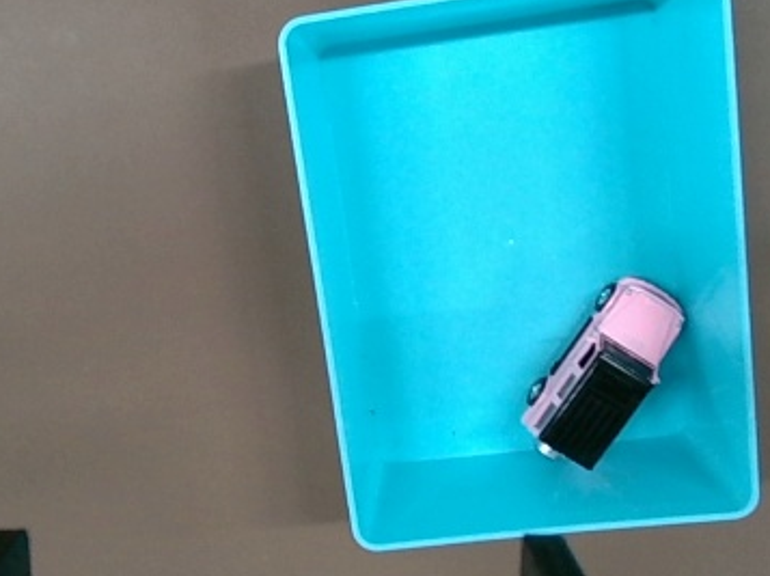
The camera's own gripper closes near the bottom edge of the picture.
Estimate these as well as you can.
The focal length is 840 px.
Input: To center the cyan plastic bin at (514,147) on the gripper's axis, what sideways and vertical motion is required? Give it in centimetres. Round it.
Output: Right by 13 cm and up by 8 cm.
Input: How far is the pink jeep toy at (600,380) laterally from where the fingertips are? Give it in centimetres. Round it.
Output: Right by 17 cm.
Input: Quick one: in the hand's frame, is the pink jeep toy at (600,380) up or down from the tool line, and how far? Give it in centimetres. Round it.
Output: Down by 6 cm.
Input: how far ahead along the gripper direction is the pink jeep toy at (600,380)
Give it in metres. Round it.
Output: 0.34 m.
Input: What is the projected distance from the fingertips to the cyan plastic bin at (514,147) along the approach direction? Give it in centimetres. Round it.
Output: 42 cm.
